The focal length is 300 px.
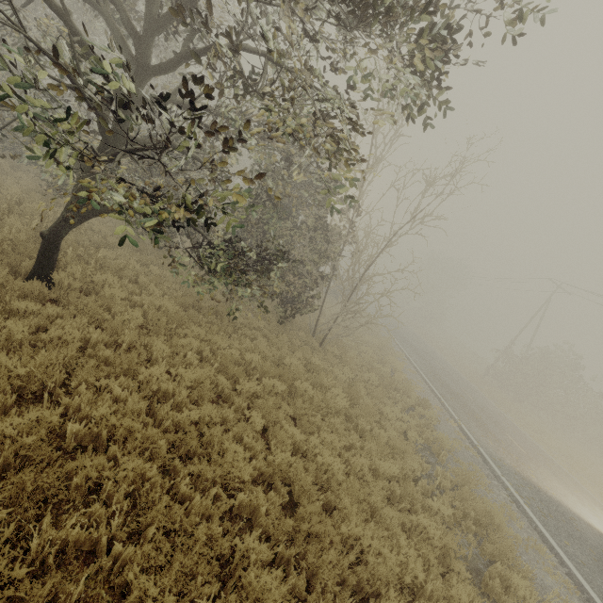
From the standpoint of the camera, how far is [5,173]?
477 inches

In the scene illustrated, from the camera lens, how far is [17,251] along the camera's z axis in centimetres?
695

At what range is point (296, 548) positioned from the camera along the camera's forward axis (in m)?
4.14

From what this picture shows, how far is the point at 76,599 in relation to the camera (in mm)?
2893

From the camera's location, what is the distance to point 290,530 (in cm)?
431

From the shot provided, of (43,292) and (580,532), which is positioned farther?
(580,532)

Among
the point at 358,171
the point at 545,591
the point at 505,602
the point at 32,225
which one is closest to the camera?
the point at 358,171

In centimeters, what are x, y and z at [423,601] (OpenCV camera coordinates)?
(185, 456, 458)

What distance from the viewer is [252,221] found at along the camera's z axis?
973 centimetres

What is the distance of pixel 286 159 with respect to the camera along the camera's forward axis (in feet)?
27.3

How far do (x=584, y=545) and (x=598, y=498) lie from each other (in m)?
8.95

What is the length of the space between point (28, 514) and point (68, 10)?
7.44 metres

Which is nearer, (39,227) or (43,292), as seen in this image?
(43,292)

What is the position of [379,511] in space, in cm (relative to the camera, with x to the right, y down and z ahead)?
(147, 395, 569)

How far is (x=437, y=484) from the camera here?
26.2ft

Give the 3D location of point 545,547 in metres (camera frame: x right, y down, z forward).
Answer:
(6.32, 6.37, 7.79)

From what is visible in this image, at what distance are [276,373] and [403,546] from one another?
14.7ft

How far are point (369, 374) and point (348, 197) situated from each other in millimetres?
9012

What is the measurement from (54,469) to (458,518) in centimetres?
766

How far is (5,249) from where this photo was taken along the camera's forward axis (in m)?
6.94

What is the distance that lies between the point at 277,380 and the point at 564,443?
24762 mm

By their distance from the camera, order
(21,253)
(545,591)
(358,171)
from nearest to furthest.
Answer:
(358,171) → (545,591) → (21,253)

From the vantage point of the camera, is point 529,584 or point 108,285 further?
point 108,285
